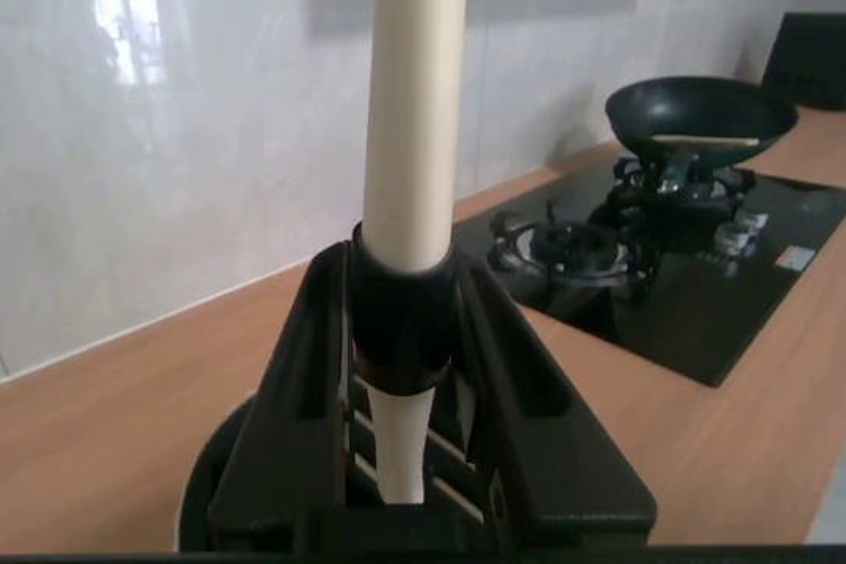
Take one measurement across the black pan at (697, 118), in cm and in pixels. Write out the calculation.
Physical size ≈ 27.1 cm
Opposite edges: (626, 146), (767, 91)
Size in pixels = √((767 − 626)² + (146 − 91)²) = 151 px
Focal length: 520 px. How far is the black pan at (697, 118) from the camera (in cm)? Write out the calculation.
Distance from the camera = focal length × physical size ÷ size in pixels = 520 × 27.1 ÷ 151 = 93.3 cm
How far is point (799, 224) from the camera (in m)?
0.761
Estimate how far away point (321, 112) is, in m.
0.692
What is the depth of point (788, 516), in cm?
37.2
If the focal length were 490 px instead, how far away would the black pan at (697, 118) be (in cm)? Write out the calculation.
Distance from the camera = focal length × physical size ÷ size in pixels = 490 × 27.1 ÷ 151 = 87.9 cm
